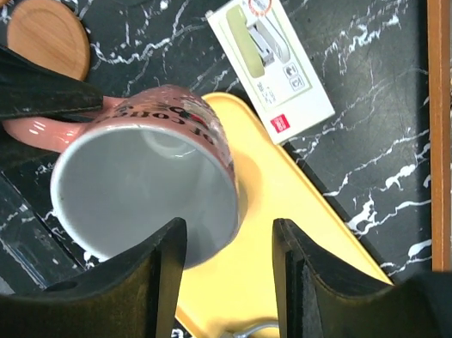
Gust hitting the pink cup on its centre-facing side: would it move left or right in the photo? Left.
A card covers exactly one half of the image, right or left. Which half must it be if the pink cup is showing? Right.
